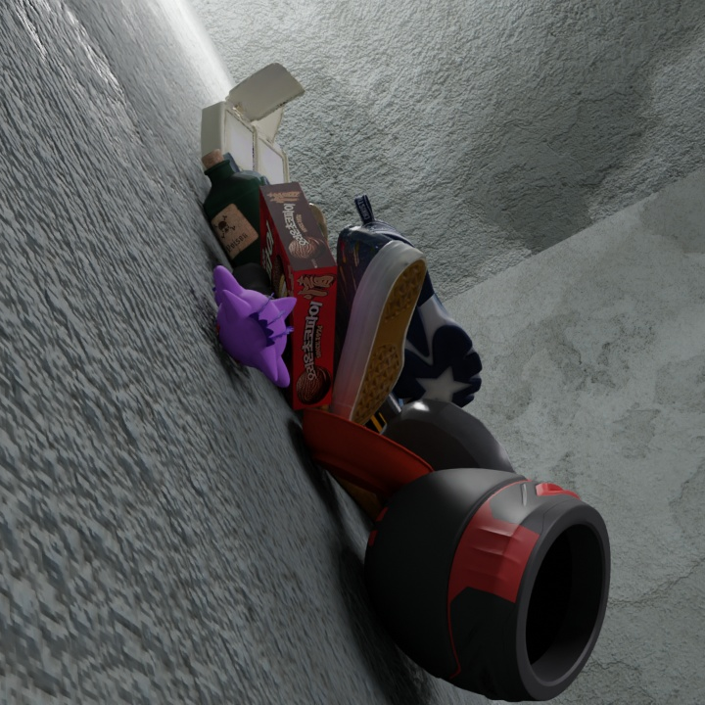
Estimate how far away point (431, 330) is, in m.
0.969
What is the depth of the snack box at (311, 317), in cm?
80.2
